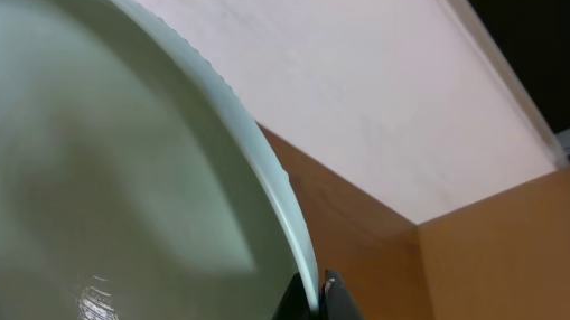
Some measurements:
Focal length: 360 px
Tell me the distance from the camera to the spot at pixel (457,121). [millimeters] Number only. 661
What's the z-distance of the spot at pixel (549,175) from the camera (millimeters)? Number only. 744
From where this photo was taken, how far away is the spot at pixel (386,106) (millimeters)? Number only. 639
